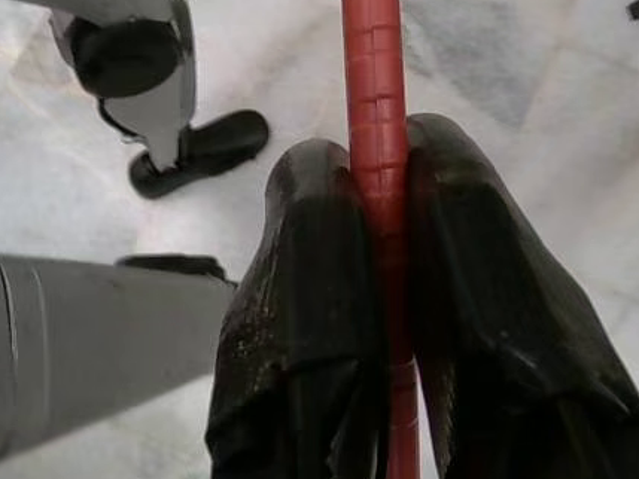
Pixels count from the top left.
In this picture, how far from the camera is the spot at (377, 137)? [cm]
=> 8.1 cm.
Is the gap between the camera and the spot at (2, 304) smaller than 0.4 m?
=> Yes.
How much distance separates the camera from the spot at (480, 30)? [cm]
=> 75.3 cm.
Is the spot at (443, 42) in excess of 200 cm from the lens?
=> No.
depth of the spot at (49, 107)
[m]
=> 0.821 m.
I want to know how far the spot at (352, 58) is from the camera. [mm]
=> 85 mm.
